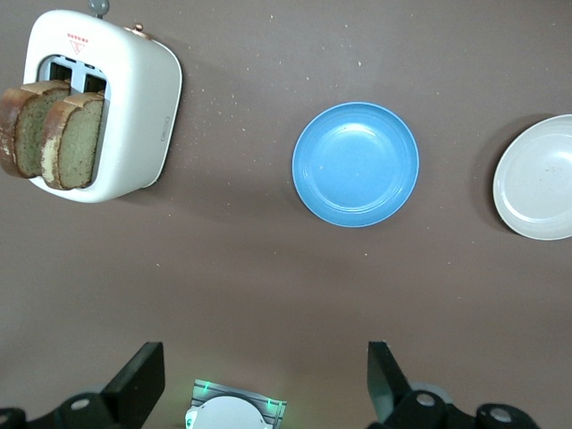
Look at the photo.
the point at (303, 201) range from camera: 56.8 centimetres
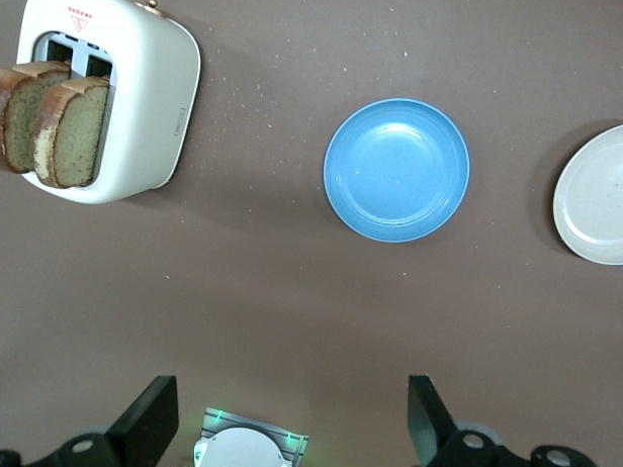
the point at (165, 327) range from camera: 67.1 centimetres
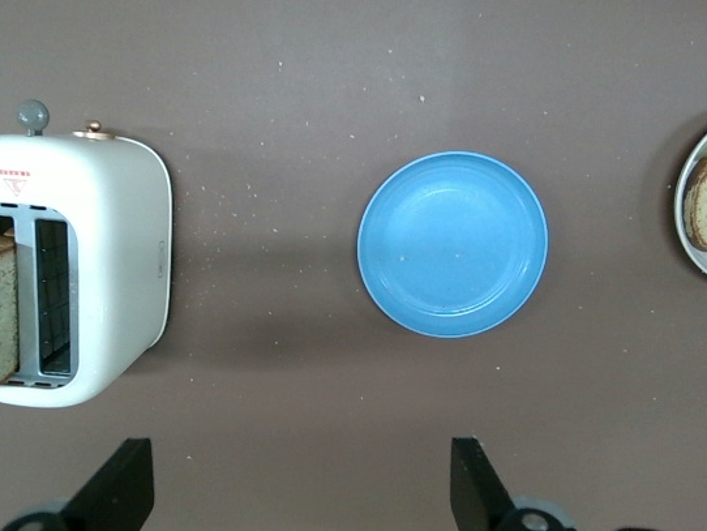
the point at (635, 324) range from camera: 58.6 centimetres
